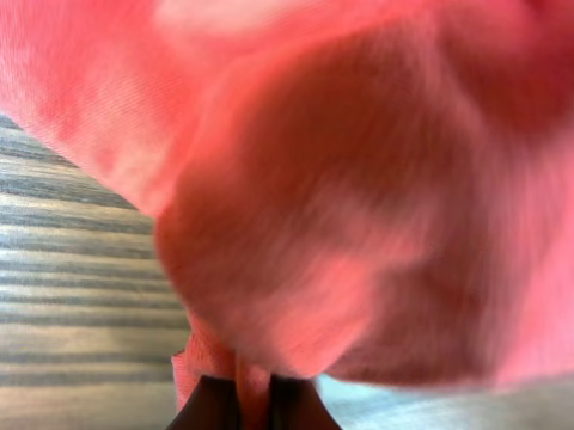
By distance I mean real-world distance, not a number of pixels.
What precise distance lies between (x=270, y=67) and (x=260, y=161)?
0.03 meters

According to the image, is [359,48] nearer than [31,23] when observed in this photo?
No

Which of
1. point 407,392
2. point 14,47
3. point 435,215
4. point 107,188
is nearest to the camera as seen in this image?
point 14,47

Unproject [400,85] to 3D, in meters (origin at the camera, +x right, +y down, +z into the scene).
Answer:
(0.032, -0.037, 0.112)

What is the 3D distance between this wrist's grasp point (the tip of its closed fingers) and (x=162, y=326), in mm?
45

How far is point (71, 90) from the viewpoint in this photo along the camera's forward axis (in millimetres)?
88

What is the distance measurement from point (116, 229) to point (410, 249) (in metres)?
0.09

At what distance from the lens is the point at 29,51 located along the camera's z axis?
0.08 meters

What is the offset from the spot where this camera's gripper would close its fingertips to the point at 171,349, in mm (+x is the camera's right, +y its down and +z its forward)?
(-32, 12, 35)

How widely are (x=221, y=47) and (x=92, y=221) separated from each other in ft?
0.19

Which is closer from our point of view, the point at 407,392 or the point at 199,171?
the point at 199,171

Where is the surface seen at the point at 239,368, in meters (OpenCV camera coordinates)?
(-0.009, 0.030, 0.075)

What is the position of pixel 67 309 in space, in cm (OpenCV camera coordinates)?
(-6.5, 2.8, 11.0)

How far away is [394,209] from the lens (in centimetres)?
11.9

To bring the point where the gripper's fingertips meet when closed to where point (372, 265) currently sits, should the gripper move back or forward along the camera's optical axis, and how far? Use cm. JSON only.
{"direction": "forward", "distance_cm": 2.4}

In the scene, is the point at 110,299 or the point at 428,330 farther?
the point at 428,330

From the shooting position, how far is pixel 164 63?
0.309ft

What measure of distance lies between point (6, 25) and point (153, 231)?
0.199 ft

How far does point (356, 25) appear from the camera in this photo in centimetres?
10.6

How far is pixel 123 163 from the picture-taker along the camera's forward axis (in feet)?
0.32

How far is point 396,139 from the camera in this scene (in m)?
0.12

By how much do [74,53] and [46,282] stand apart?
0.06 m

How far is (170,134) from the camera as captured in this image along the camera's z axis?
0.325 feet

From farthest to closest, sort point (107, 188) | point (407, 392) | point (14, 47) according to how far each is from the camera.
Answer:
point (407, 392), point (107, 188), point (14, 47)

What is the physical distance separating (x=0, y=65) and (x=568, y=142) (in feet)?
0.56

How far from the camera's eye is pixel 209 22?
9.5cm

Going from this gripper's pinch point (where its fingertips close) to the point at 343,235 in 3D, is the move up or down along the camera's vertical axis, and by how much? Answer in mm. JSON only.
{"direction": "up", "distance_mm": 28}
